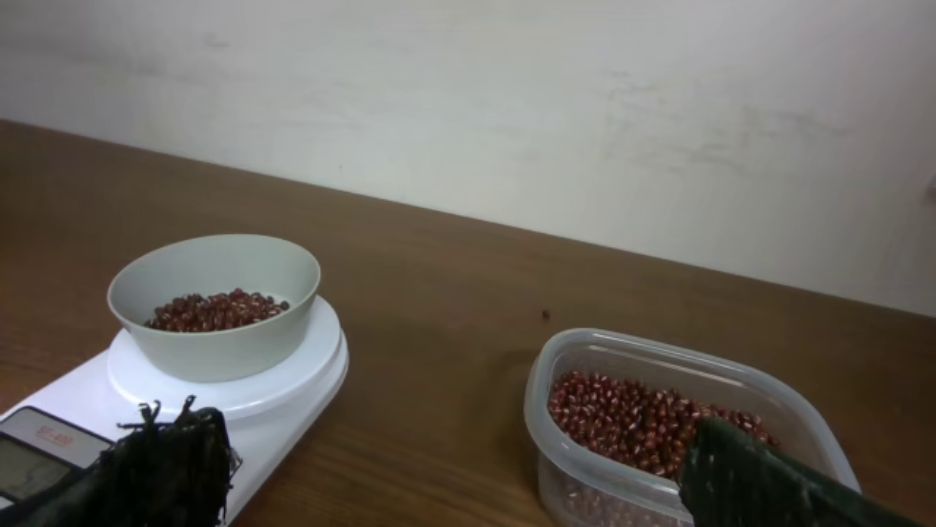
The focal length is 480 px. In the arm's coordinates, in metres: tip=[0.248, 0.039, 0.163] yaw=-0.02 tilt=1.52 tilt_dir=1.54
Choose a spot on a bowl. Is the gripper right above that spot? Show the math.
Bowl: at (206, 265)
Going straight down, the gripper lands: below the image
Error right in the image ≈ -0.177 m
Error up in the image ≈ 0.231 m
Image right, in the arm's axes = (cos(yaw), sin(yaw)) = (cos(-0.02), sin(-0.02)) = (1.000, -0.020)
Image up, in the arm's axes = (-sin(yaw), cos(yaw)) = (0.020, 1.000)
Move = error right × image right + error up × image up = -0.177 × (1.000, -0.020) + 0.231 × (0.020, 1.000) = (-0.172, 0.235) m
Target = tip + move = (0.248, 0.039) + (-0.172, 0.235) = (0.076, 0.274) m
Distance to move = √((-0.172)² + 0.235²) = 0.291 m
Lined up (within 0.02 m)? 0.291 ≥ 0.02, so no
